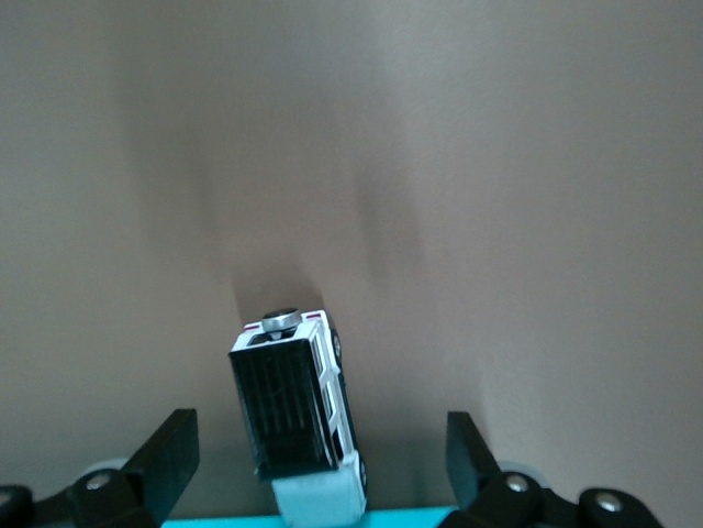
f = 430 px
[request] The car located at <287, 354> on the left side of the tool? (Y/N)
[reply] Y.
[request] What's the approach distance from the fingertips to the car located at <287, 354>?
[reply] Roughly 2.9 centimeters.
